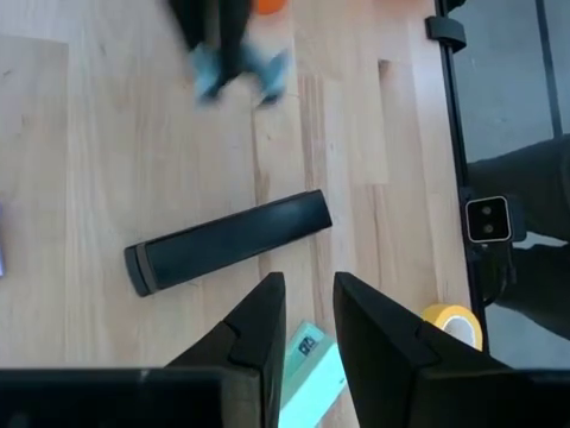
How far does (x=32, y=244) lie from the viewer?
0.246 m

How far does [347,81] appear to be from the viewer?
37.7 cm

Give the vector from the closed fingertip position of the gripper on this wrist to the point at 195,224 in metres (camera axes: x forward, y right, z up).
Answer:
(0.184, -0.075, 0.012)

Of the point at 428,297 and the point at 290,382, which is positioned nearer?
the point at 290,382

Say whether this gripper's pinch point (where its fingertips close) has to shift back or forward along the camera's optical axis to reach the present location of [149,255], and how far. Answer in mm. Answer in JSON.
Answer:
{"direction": "forward", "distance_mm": 114}

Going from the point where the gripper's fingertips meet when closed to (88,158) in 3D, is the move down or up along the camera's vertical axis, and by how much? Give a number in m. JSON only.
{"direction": "up", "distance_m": 0.060}

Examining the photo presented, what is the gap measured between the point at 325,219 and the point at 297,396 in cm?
12.7

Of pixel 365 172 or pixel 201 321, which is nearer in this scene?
pixel 201 321

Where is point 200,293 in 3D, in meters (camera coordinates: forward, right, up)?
(0.287, -0.064, -0.060)

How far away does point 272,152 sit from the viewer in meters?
0.331

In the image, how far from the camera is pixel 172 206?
0.288 meters

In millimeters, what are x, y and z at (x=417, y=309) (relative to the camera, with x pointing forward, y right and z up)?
(373, 127, -92)

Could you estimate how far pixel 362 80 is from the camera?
386mm

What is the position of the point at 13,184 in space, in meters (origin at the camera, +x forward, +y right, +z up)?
(0.246, -0.180, 0.019)

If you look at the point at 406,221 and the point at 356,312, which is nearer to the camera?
the point at 356,312

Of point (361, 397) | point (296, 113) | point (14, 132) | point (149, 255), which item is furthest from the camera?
point (296, 113)

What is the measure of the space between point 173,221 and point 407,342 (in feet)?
0.803

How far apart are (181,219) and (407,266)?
220 mm

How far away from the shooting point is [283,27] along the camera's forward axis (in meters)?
0.355

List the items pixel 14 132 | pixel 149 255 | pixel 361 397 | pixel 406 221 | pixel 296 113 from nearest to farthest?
pixel 361 397, pixel 149 255, pixel 14 132, pixel 296 113, pixel 406 221

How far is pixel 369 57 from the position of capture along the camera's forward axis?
1.293 ft

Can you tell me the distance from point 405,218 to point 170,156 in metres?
0.230

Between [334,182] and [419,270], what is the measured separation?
0.124m

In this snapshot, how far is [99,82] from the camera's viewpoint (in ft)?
0.915

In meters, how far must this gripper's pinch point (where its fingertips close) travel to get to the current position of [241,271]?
0.200

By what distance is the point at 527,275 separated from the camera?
0.825 m

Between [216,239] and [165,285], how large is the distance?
0.042m
